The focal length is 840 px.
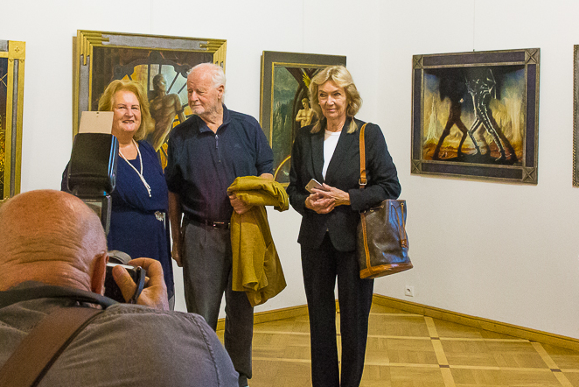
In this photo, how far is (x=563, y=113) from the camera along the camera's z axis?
6764 millimetres

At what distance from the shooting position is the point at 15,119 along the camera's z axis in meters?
5.72

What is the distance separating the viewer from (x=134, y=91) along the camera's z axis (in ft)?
15.6

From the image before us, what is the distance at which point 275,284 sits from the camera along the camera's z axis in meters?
4.95

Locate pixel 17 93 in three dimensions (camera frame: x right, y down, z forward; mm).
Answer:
(-1888, -696, 5708)

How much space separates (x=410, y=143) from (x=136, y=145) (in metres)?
3.77

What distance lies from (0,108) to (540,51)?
418 centimetres

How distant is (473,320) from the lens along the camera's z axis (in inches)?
293

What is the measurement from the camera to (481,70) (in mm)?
7246

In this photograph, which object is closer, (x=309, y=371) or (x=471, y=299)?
(x=309, y=371)

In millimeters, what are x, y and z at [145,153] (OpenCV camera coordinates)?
(-819, -226, 4731)

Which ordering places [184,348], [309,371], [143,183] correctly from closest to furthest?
[184,348] → [143,183] → [309,371]

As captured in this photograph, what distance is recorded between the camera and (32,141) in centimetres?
596

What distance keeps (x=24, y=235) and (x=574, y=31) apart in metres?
5.74

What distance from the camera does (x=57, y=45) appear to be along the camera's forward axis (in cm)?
602

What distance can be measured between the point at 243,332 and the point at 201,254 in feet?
1.86

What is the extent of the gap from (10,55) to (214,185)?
190cm

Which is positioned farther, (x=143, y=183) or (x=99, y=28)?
(x=99, y=28)

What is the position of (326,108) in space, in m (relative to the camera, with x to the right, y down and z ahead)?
(0.20, -0.48, 4.75)

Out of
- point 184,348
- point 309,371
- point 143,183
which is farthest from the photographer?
point 309,371

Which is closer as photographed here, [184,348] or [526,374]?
[184,348]

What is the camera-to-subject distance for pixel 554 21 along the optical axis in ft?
22.2

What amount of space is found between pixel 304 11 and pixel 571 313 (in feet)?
11.2
